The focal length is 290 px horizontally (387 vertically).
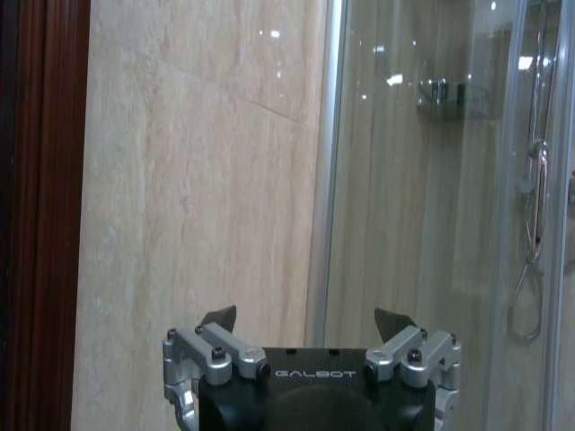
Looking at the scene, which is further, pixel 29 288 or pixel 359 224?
pixel 359 224

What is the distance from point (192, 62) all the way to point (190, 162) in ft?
0.404

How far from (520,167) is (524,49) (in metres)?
0.149

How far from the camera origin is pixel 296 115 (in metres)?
0.673

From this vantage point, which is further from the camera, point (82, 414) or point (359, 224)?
point (359, 224)

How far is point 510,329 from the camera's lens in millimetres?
501

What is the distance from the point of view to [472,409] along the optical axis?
0.524 metres

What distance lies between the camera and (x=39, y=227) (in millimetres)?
340

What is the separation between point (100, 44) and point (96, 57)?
0.014 m

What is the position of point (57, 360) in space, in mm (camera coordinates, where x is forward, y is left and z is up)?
(356, 286, -128)

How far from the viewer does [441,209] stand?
0.585 metres

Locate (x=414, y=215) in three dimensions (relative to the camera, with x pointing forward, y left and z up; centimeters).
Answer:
(61.7, -25.7, 0.7)

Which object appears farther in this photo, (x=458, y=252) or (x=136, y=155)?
(x=458, y=252)

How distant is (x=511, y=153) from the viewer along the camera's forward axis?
503 millimetres

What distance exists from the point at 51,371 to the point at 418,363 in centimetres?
42.4

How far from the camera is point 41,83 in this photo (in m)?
0.339

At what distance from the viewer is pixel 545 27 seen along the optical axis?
0.477m

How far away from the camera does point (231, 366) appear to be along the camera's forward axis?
121 mm

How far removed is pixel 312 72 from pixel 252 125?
0.217 m

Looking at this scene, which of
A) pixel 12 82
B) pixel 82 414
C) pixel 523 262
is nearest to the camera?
pixel 12 82

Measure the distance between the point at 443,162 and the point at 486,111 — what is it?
0.097 m

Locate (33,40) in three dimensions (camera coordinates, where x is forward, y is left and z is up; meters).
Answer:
(0.335, 0.296, 0.154)

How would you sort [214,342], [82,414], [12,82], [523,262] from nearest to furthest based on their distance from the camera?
[214,342], [12,82], [82,414], [523,262]
